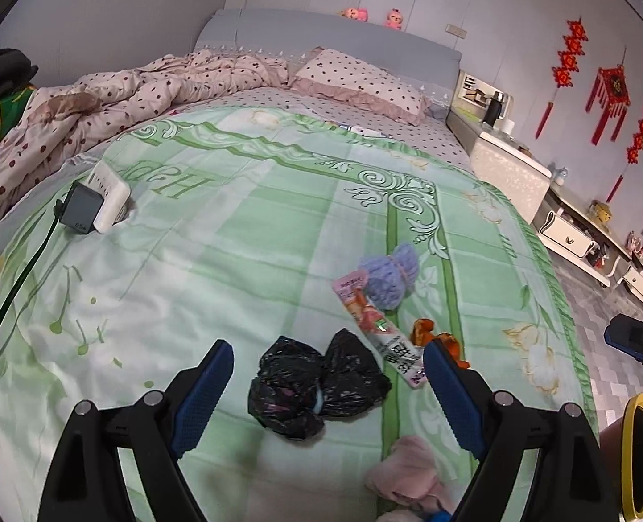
measured depth of the spot at (435, 302) = 0.311 m
the spot at (498, 297) depth (from camera) = 0.324 m
the spot at (373, 117) to the spot at (435, 302) straight line = 1.167 m
the spot at (547, 329)/the spot at (401, 76) closer to camera = The spot at (547, 329)
sensor-to-spot at (319, 167) distance = 0.510 m
